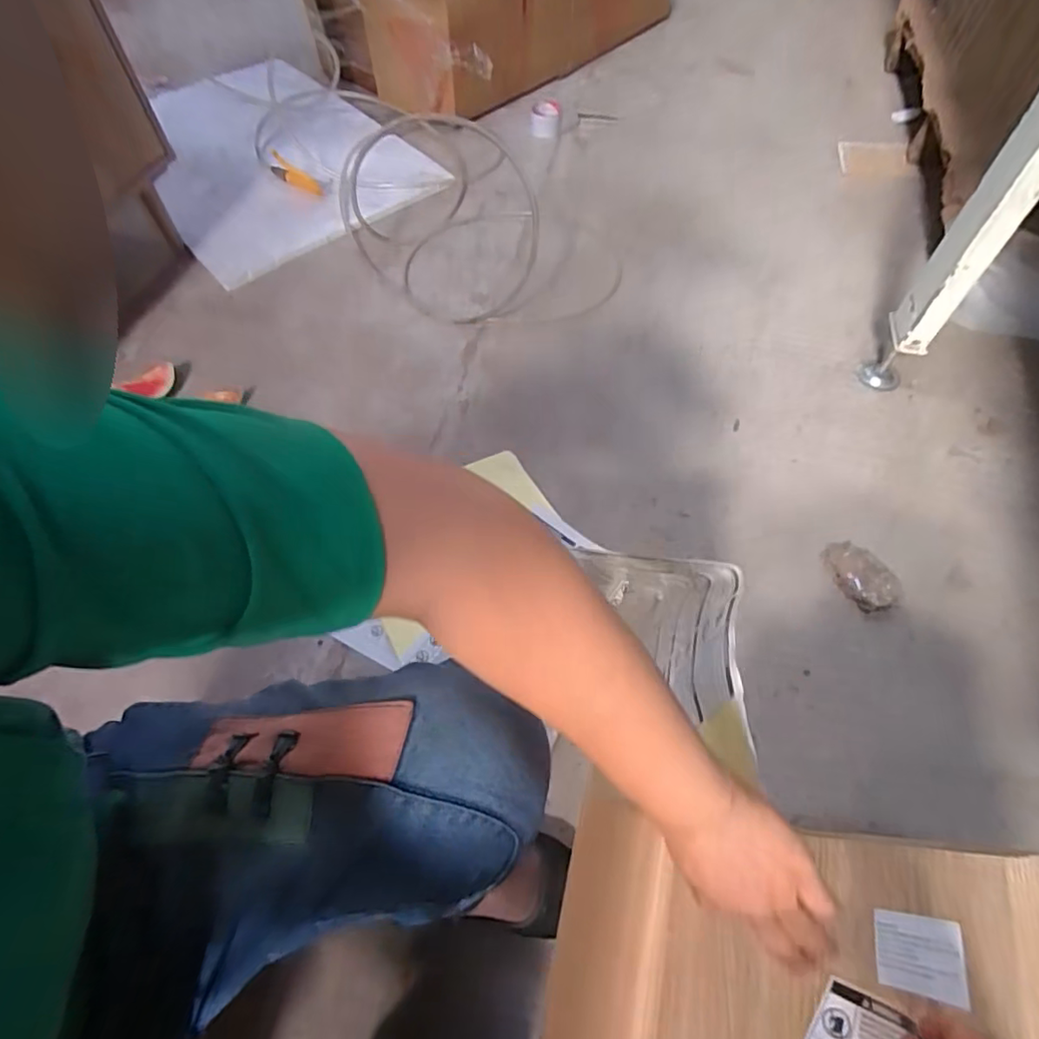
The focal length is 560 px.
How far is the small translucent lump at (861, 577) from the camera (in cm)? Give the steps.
Opposite edges: (829, 544), (893, 608)
Physical size: about 12.6 cm
Size in the image = sqrt((893 - 829)^2 + (608 - 544)^2) = 91 px
Depth = focal length * physical size / size in the image = 560 * 12.6 / 91 = 77.5 cm
